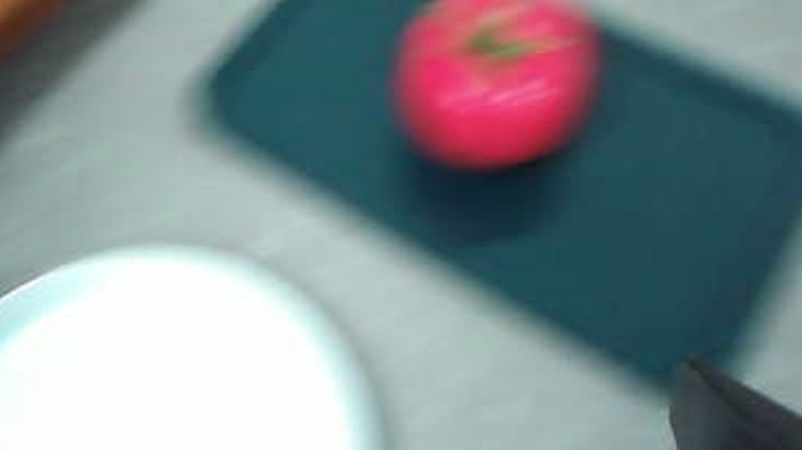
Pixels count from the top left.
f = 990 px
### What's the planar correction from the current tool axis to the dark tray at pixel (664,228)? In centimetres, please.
right by 15.5 centimeters; down by 11.4 centimeters

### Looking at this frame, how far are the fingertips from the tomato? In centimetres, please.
30.0 centimeters

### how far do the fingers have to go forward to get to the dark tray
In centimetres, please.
28.7 centimeters

